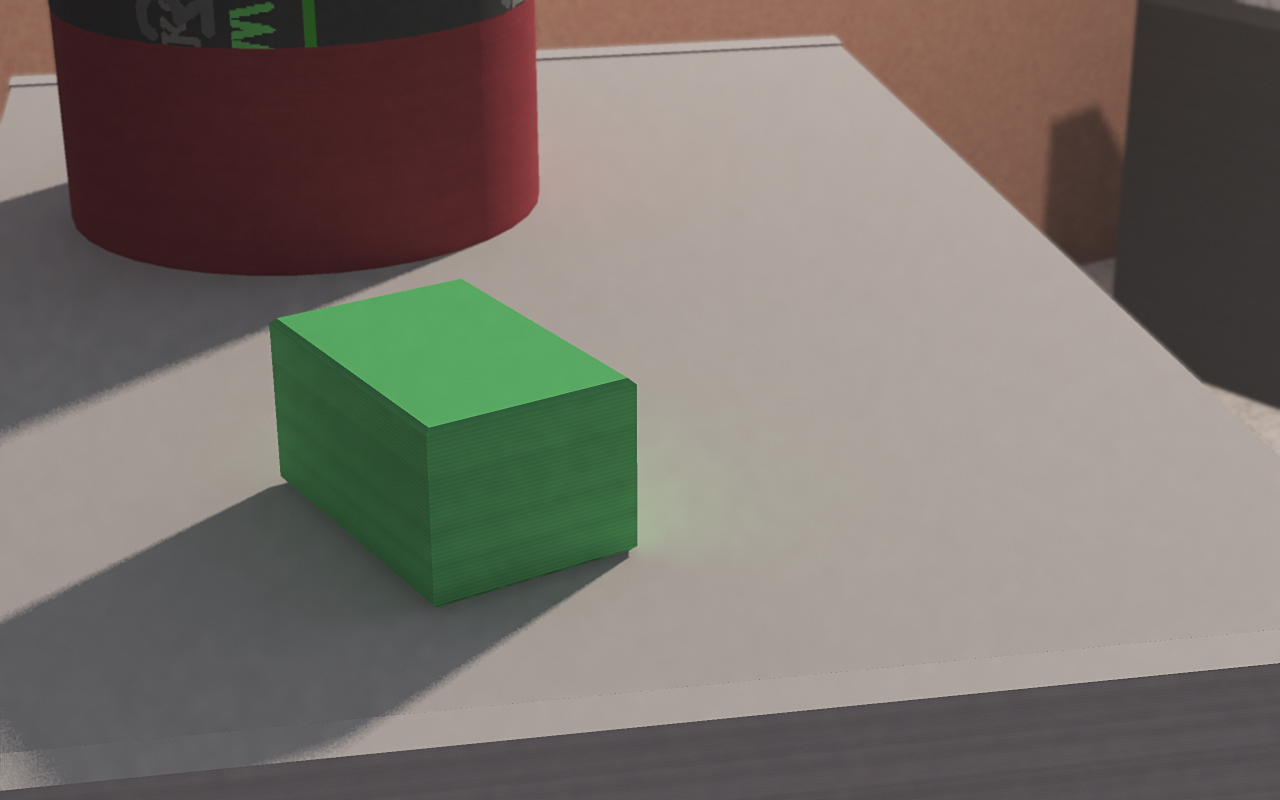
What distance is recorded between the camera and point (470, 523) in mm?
275

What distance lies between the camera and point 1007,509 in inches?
11.88

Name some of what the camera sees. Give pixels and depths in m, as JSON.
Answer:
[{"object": "block", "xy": [456, 438], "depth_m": 0.269}]

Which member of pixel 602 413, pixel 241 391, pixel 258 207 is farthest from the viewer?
pixel 258 207

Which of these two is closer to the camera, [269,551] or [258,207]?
[269,551]

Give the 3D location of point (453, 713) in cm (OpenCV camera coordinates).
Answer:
(-2.1, 3.5, 25.3)

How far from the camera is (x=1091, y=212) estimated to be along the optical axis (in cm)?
451.7

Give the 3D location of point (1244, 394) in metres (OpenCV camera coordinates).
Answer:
(1.053, -0.010, 3.916)

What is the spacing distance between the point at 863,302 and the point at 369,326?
4.17 inches

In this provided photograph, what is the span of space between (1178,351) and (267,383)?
380.1 cm

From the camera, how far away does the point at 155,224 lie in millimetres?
389

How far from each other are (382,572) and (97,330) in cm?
10.2

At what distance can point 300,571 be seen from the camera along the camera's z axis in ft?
0.939

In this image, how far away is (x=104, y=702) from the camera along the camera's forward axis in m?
0.257

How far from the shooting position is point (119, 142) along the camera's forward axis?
38.7cm

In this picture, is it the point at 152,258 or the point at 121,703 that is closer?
the point at 121,703

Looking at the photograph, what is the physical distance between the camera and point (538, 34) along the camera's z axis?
145.65 inches

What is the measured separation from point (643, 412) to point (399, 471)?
0.065 m
